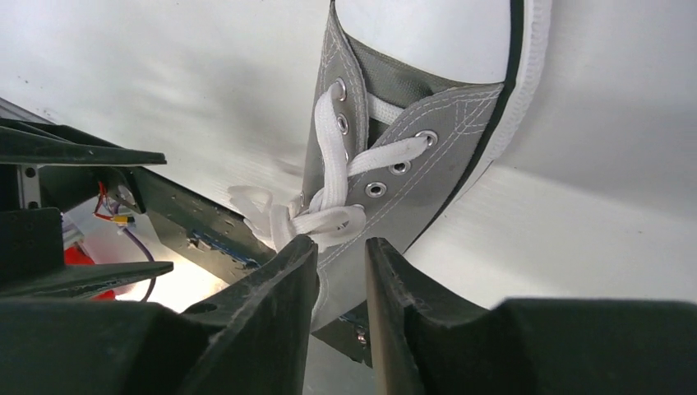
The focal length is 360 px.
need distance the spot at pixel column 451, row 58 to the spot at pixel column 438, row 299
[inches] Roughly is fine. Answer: About 3 inches.
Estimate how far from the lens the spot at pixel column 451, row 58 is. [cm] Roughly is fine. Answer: About 12 centimeters.
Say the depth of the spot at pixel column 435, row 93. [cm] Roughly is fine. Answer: About 13 centimeters.
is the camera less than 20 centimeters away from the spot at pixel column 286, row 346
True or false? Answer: True.
